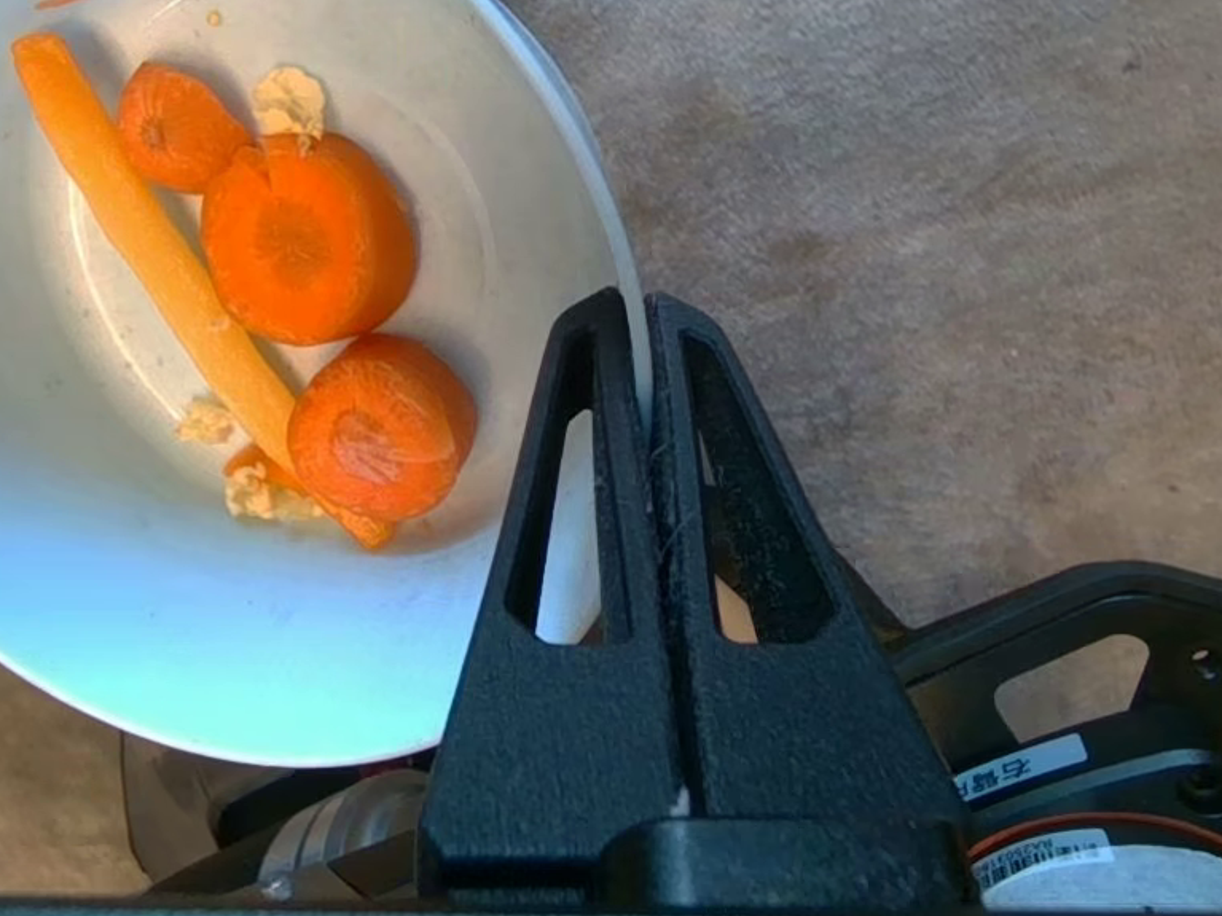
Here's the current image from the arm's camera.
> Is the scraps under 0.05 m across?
Yes
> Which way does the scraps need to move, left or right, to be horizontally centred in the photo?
Right
